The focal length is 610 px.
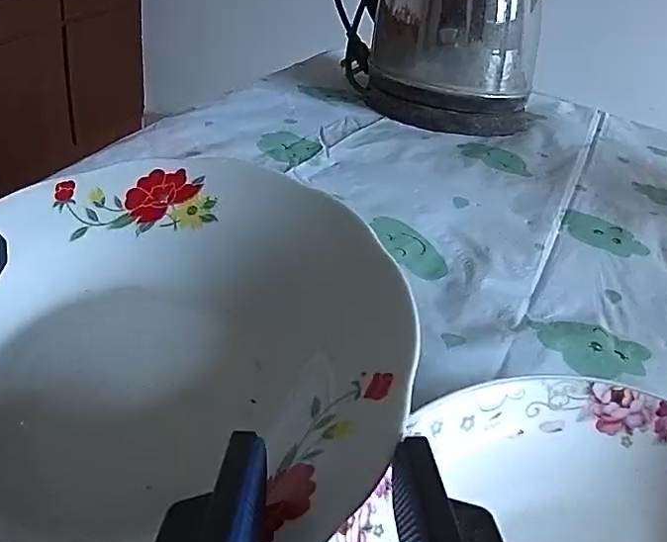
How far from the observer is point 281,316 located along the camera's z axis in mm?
174

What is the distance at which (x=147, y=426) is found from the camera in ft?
0.526

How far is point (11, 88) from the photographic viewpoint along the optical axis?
177.7cm

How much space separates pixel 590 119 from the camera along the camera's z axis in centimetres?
60.8

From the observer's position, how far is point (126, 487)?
0.490ft

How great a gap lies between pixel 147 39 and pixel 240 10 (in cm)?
49.0

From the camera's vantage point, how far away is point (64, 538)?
0.456ft

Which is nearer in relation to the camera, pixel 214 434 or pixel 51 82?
pixel 214 434

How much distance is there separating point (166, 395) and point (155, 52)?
7.865ft

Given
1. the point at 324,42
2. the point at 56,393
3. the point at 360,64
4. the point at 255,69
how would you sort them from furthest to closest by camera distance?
the point at 255,69, the point at 324,42, the point at 360,64, the point at 56,393

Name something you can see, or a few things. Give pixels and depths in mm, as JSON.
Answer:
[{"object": "cloth-covered table", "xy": [664, 227], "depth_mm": 398}, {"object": "steel kettle", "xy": [456, 0], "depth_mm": 481}]

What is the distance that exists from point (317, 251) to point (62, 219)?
0.311 feet

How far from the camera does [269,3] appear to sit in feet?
6.390

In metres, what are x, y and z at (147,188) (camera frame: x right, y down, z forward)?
(-0.065, -0.029, 0.206)

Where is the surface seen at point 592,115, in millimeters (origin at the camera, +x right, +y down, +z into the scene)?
(289, -176, 624)

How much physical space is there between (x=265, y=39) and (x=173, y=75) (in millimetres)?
480

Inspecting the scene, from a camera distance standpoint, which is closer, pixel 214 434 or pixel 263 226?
pixel 214 434

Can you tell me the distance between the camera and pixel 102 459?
154 mm
